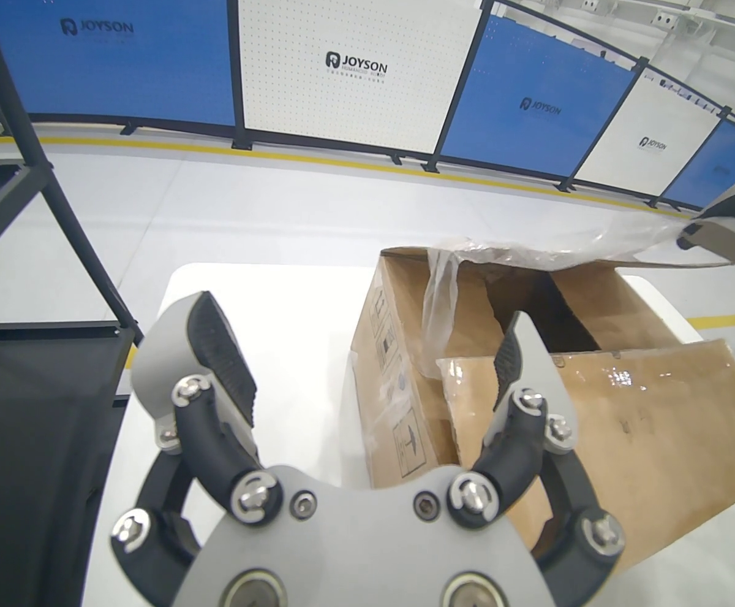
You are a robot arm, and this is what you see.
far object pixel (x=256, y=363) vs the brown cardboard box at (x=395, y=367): pixel (x=256, y=363)
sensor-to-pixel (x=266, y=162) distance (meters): 1.96
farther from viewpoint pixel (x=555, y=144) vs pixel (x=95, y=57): pixel (x=555, y=144)
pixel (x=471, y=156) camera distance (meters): 2.43
